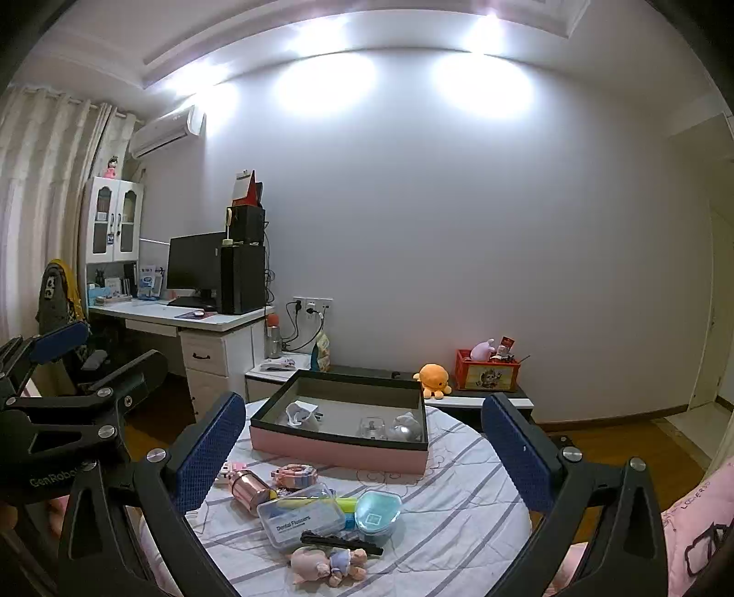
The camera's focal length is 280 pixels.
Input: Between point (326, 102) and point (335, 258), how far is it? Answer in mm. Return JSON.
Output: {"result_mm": 1051}
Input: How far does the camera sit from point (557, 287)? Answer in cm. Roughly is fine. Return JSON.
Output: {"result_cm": 137}
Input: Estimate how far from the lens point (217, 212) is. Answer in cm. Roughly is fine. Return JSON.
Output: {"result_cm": 167}
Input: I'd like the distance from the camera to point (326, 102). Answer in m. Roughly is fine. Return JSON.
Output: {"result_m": 1.43}
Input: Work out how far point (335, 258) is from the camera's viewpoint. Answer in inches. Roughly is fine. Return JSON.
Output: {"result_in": 62}
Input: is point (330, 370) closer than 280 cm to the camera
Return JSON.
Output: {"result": true}
